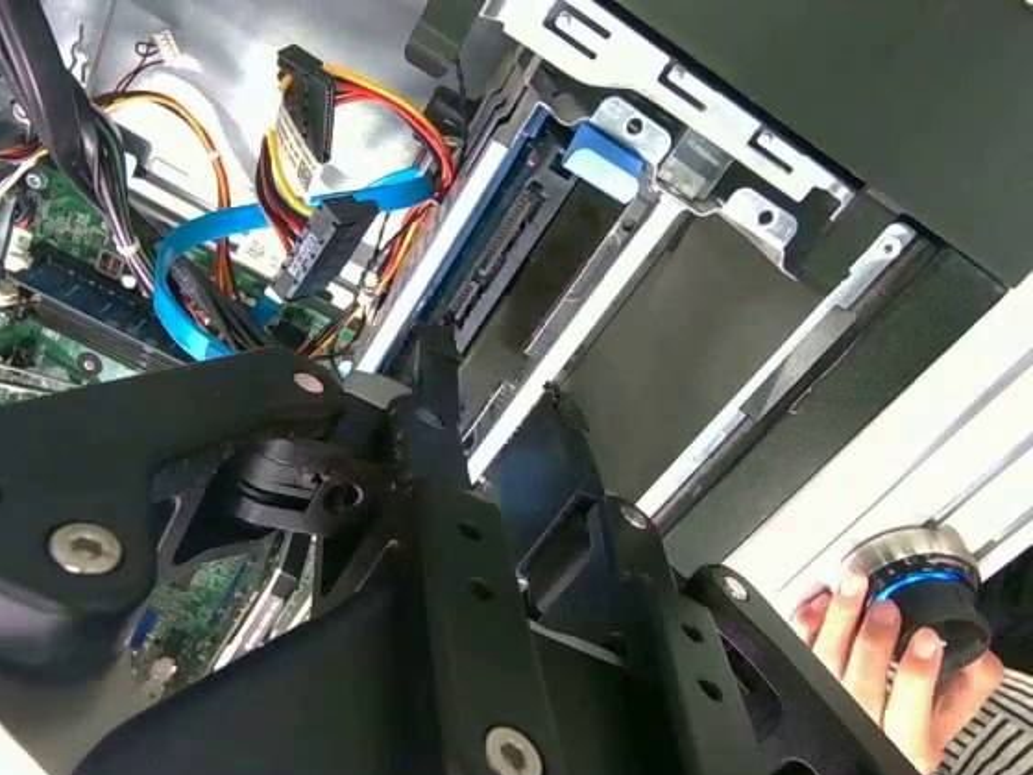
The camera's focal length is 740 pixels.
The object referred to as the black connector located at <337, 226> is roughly 24 mm long.
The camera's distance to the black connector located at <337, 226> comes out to 139 mm.
